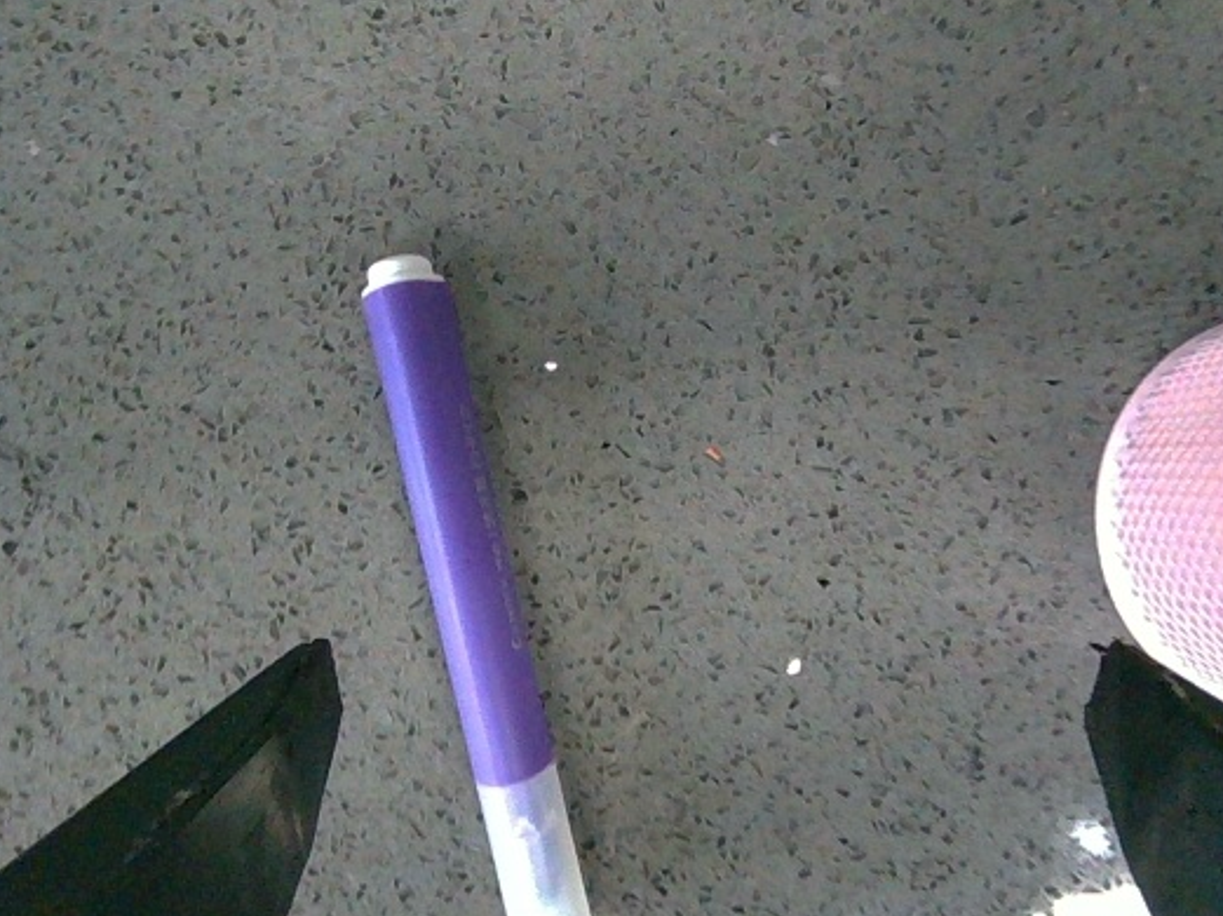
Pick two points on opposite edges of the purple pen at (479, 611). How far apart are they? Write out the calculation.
Real size ≈ 1.5 cm
Edges: (436, 622), (519, 602)
Apparent size = √((519 − 436)² + (622 − 602)²) = 85 px
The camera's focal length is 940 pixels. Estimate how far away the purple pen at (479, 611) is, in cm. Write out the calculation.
Distance from the camera = focal length × real size ÷ apparent size = 940 × 1.5 ÷ 85 = 16.6 cm
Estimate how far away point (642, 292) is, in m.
0.18
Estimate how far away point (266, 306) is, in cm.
17.9
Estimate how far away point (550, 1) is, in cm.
18.3
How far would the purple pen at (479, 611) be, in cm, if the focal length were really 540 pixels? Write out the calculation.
Distance from the camera = focal length × real size ÷ apparent size = 540 × 1.5 ÷ 85 = 9.5 cm
